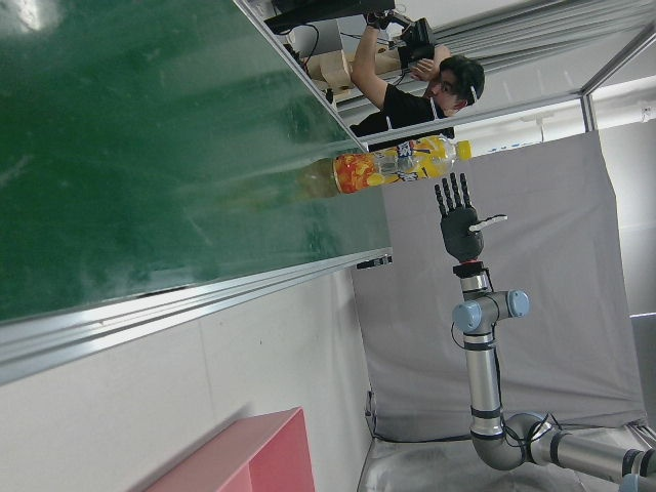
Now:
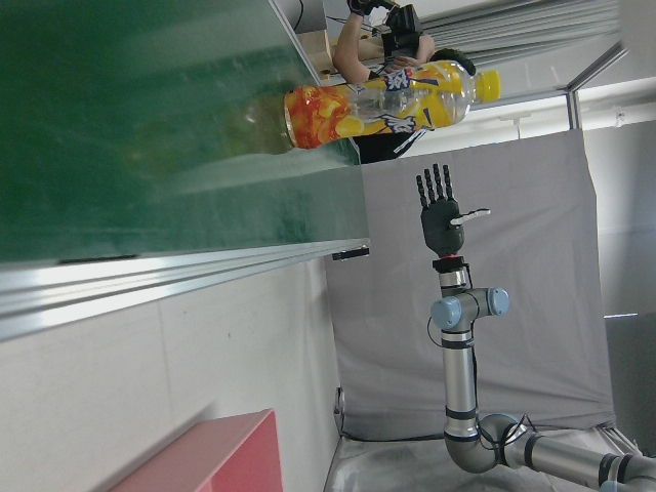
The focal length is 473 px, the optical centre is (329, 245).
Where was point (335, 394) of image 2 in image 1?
[366, 397]
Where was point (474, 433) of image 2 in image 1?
[499, 431]
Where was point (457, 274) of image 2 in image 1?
[478, 278]
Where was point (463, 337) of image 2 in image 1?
[485, 339]
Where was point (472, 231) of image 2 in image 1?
[491, 235]
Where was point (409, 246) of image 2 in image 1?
[432, 252]
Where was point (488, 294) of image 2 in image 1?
[508, 297]
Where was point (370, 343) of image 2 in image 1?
[398, 348]
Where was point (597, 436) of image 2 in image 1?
[628, 433]
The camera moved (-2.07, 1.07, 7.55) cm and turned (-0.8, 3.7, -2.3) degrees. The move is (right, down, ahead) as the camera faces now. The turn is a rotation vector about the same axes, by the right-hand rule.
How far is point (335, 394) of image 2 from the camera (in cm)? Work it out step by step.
Match in image 1: (366, 397)
Lens distortion: small
Corrected for the turn = (366, 397) rotated by (0.8, -3.7, 2.3) degrees = (329, 390)
Shift in x = 329 - 335 = -6 px, too small to triangulate
Estimated depth ≈ 164.1 cm
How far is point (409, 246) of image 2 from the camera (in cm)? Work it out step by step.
Match in image 1: (432, 252)
Lens distortion: small
Corrected for the turn = (432, 252) rotated by (0.8, -3.7, 2.3) degrees = (400, 249)
Shift in x = 400 - 409 = -9 px, too small to triangulate
Estimated depth ≈ 166.2 cm
